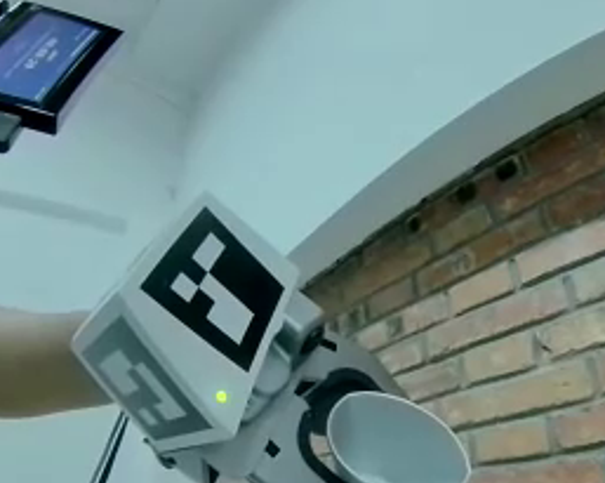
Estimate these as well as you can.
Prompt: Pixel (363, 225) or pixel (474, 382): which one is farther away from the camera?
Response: Pixel (363, 225).

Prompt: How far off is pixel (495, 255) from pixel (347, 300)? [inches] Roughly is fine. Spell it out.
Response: Thirteen inches.

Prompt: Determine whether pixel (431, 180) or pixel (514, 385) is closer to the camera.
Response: Pixel (514, 385).

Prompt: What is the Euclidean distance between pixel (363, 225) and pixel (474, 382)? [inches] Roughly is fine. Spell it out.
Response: Thirteen inches.

